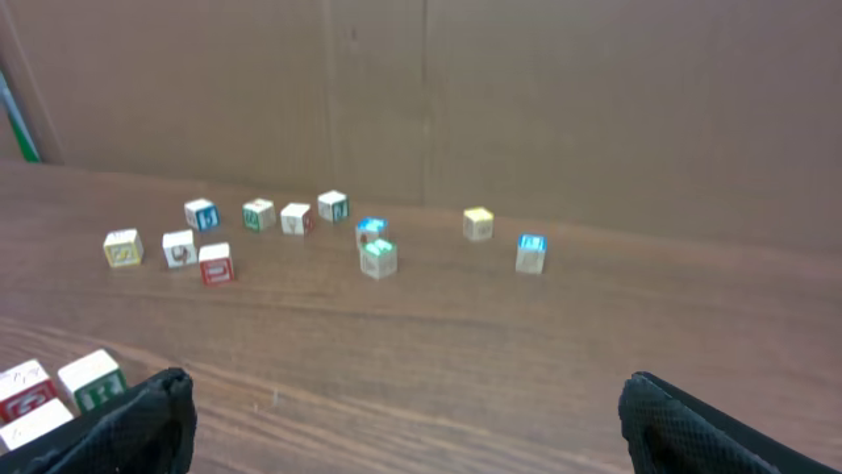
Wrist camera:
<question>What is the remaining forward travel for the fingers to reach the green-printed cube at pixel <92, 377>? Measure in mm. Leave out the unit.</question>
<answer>156</answer>
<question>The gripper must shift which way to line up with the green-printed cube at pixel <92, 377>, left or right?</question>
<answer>left</answer>
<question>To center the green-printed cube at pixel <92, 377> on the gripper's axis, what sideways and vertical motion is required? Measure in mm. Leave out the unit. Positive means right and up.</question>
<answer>(-230, -144)</answer>
